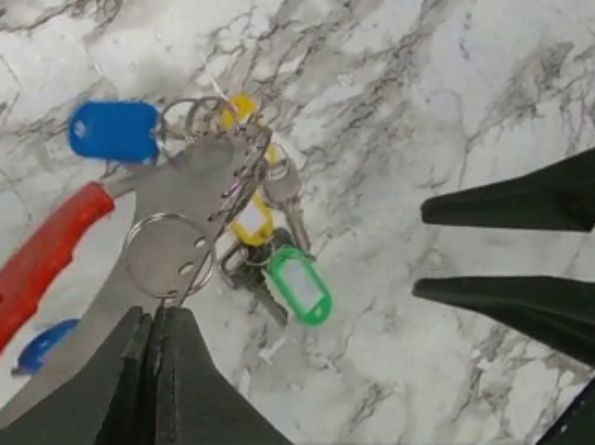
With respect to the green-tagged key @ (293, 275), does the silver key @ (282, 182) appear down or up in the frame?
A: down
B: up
B
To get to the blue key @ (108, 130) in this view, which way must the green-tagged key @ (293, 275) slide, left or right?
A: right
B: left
B
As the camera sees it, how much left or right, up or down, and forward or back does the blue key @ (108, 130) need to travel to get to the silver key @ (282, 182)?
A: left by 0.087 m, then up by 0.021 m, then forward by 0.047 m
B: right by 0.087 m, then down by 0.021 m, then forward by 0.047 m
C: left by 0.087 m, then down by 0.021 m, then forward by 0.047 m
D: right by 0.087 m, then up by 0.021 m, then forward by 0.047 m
B
